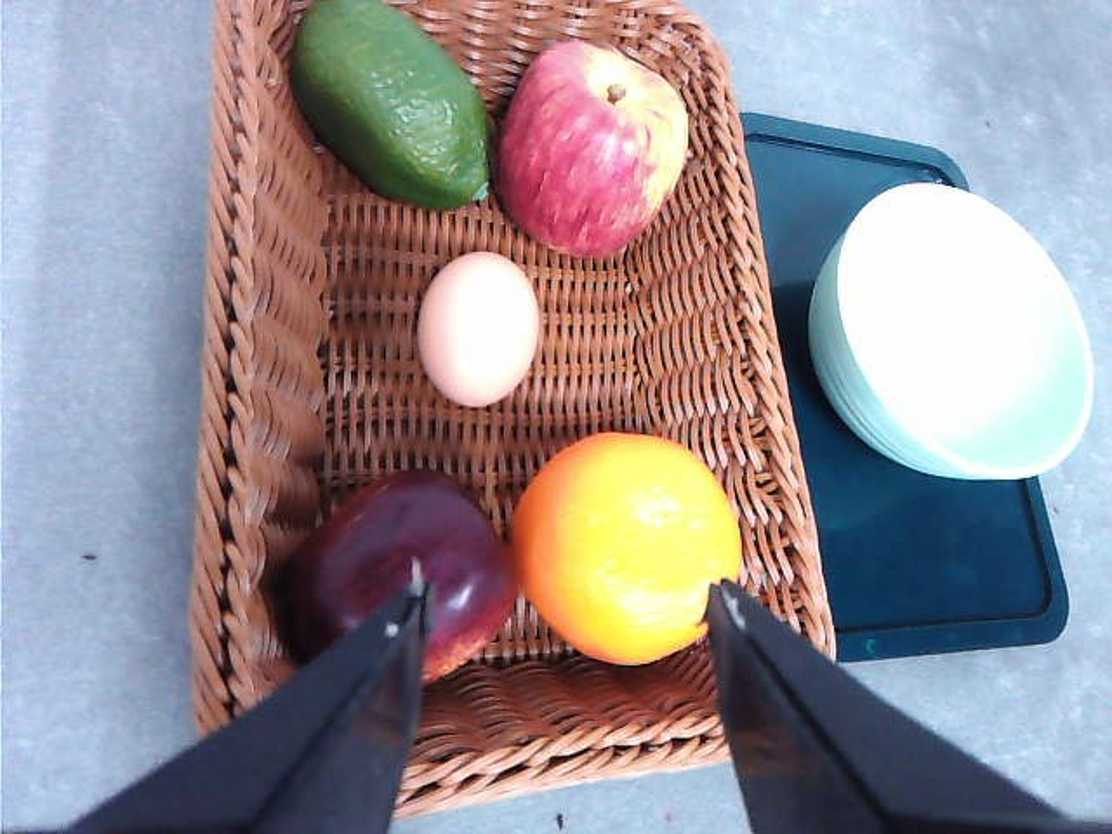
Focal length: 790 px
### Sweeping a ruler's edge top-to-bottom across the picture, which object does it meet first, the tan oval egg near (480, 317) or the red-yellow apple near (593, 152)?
the red-yellow apple

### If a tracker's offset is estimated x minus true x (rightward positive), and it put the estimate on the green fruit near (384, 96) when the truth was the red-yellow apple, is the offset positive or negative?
negative

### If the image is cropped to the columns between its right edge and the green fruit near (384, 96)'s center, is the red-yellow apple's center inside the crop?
yes

